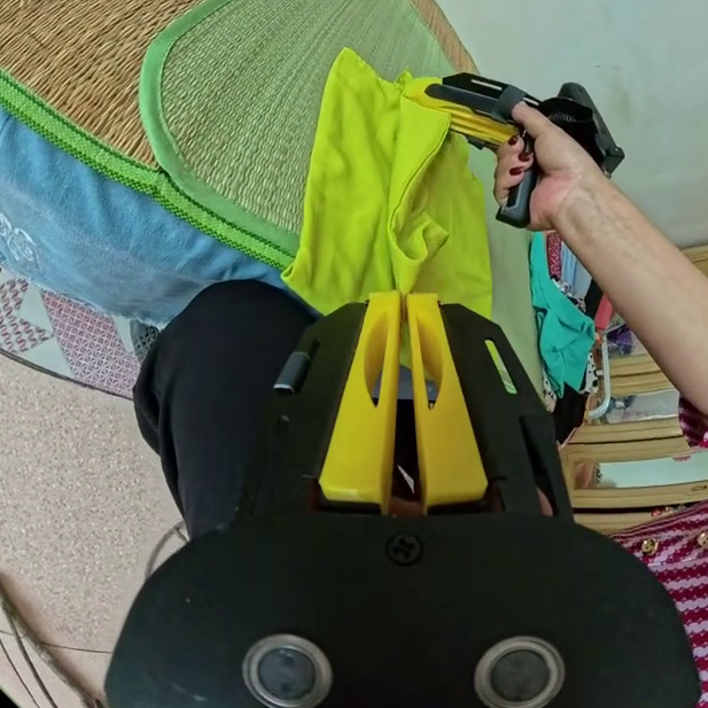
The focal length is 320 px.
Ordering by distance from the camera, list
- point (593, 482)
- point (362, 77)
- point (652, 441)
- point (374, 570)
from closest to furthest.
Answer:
point (374, 570), point (362, 77), point (652, 441), point (593, 482)

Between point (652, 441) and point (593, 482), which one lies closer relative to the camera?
point (652, 441)

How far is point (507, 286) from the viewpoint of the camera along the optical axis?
751 millimetres

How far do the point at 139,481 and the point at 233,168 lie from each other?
77.4 centimetres

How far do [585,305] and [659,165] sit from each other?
0.849m

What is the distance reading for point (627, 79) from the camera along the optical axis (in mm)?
612

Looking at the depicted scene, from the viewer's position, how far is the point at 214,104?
0.604 ft

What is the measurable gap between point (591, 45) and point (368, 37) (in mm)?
999

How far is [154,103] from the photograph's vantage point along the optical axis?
0.149 meters

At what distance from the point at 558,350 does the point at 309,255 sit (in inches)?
43.20

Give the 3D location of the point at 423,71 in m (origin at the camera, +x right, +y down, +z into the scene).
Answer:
(0.125, -0.577, 0.485)

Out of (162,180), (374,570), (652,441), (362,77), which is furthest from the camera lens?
(652,441)

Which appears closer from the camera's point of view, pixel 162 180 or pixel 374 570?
pixel 374 570

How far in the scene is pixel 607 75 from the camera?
637 millimetres

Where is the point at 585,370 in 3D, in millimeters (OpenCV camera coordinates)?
(950, 96, 1110)

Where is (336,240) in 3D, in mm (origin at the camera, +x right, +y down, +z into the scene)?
(-15, -90, 248)

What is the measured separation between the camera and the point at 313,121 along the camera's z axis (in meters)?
0.265

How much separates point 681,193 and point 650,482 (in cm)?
172.5

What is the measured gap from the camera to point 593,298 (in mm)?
1346

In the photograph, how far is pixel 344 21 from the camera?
30.7cm

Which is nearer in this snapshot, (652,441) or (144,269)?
(144,269)

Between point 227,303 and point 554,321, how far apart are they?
112.6 centimetres

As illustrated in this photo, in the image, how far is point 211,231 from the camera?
19.2 centimetres
